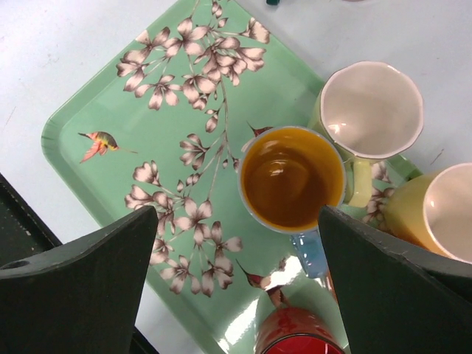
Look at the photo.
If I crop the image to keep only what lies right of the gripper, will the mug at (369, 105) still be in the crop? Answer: Yes.
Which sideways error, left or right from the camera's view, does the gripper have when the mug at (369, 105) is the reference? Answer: Left.
